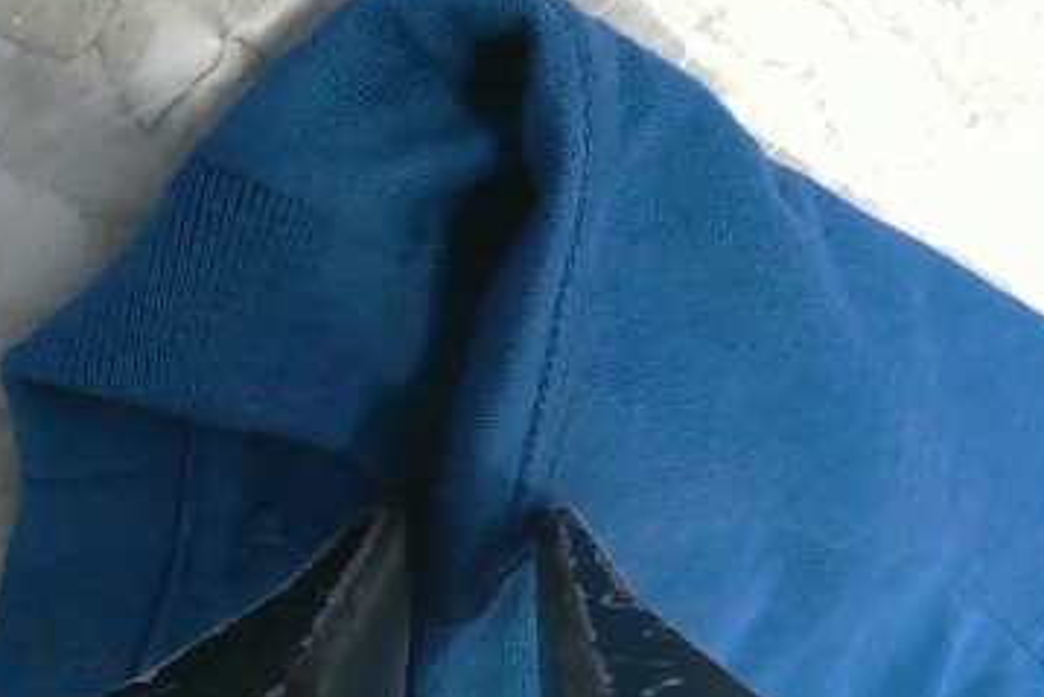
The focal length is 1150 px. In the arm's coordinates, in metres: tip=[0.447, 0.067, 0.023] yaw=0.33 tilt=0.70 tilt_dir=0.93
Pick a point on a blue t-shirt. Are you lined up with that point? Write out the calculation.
Blue t-shirt: pixel (479, 269)
Where the gripper would land if lowered vertically: (472, 527)
Error right in the picture ≈ 0.004 m
Error up in the picture ≈ 0.033 m
Picture right, in the arm's axes = (cos(yaw), sin(yaw)) = (cos(0.33), sin(0.33)) = (0.946, 0.324)
Picture up, in the arm's axes = (-sin(yaw), cos(yaw)) = (-0.324, 0.946)
Move = error right × picture right + error up × picture up = 0.004 × (0.946, 0.324) + 0.033 × (-0.324, 0.946) = (-0.007, 0.033) m
Target = tip + move = (0.447, 0.067) + (-0.007, 0.033) = (0.440, 0.100) m
Length of the move = √((-0.007)² + 0.033²) = 0.034 m
Lined up (within 0.02 m)? 0.034 ≥ 0.02, so no
